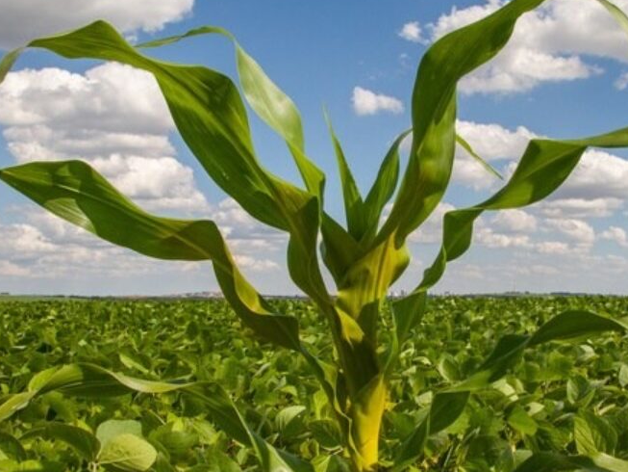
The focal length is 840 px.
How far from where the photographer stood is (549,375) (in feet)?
8.01

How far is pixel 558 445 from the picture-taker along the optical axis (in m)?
1.77

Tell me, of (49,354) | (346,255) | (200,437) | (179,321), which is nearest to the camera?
(346,255)

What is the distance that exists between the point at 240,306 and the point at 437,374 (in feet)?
4.43

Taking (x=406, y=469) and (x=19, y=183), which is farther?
(x=406, y=469)

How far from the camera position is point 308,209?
1.47 metres

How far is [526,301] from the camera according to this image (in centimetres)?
1159

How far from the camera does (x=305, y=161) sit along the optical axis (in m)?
1.57

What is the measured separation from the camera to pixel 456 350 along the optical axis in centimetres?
340

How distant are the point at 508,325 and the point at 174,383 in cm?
404

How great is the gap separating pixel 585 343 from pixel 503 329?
1.48 m

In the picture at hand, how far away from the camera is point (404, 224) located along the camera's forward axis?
158 centimetres

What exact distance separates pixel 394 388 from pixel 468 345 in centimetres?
139

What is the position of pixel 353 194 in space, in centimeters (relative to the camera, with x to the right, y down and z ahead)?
(8, -8, 166)

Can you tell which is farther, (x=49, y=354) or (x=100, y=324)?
(x=100, y=324)

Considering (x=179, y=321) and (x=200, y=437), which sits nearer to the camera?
(x=200, y=437)

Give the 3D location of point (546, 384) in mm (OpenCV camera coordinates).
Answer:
(783, 500, 2809)

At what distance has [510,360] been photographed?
1491mm

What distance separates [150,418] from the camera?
77.2 inches

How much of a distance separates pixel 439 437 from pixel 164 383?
68cm

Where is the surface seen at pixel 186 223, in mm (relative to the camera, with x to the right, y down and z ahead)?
(-228, -22, 1524)

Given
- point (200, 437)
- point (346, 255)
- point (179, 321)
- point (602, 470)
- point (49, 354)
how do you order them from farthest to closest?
1. point (179, 321)
2. point (49, 354)
3. point (200, 437)
4. point (346, 255)
5. point (602, 470)

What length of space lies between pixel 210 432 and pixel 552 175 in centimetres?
97
